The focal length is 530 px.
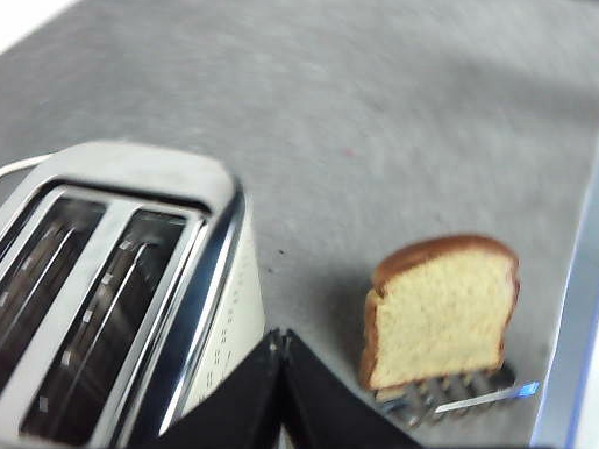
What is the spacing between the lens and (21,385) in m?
0.26

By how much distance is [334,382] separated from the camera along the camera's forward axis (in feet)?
0.33

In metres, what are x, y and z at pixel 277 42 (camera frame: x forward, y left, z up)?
(0.759, 0.032, 0.259)

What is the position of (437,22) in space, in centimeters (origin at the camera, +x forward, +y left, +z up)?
(78.5, -20.0, 29.2)

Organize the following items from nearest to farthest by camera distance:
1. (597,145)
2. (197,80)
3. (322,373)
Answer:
(322,373)
(597,145)
(197,80)

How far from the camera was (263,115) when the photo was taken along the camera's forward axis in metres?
0.66

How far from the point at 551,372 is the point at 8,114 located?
2.212 ft

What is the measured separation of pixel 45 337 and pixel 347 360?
0.26 metres

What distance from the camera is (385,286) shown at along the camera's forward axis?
1.206 feet

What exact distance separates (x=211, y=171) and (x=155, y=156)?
42mm

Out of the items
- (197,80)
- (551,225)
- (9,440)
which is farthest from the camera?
(197,80)

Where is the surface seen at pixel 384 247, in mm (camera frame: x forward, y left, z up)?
(530, -85, -23)

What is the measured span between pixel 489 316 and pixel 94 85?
0.57 metres

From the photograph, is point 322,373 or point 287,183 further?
point 287,183

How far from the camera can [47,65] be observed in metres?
0.73

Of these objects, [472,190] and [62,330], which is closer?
[62,330]

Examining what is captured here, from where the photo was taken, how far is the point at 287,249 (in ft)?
1.74

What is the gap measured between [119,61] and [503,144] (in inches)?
20.30

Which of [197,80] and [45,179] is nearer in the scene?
[45,179]

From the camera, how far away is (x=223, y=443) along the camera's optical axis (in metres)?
0.08

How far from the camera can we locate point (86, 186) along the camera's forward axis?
0.34m

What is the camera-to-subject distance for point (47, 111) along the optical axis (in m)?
0.67

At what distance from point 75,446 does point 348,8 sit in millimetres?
737
